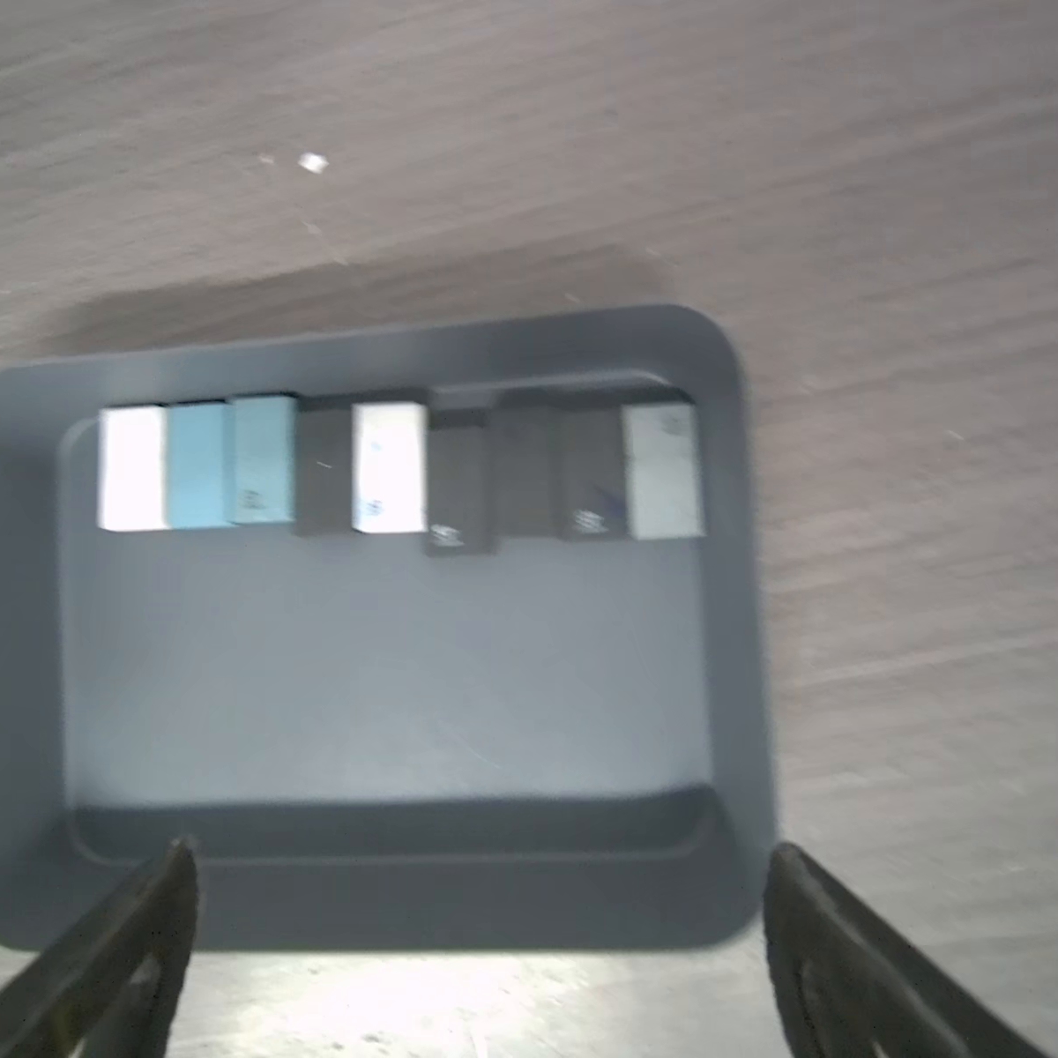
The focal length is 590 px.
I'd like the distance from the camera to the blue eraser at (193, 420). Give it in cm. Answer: About 22.9cm.
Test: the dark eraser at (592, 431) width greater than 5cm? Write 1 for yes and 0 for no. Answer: 0
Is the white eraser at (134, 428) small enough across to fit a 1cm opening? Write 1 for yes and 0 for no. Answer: 0
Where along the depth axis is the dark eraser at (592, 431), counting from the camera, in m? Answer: The dark eraser at (592, 431) sits about 0.217m away.
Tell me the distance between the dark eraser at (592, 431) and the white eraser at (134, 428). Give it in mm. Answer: ~177mm
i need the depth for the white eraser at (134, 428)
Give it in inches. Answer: It's roughly 9.1in from the lens.
